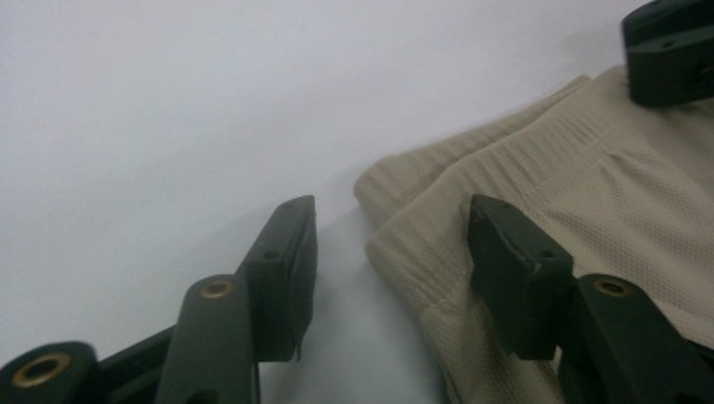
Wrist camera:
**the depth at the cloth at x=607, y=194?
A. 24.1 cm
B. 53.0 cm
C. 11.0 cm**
C

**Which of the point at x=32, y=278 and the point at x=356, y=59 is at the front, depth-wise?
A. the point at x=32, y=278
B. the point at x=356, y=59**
A

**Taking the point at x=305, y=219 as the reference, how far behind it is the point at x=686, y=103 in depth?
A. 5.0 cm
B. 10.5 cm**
A

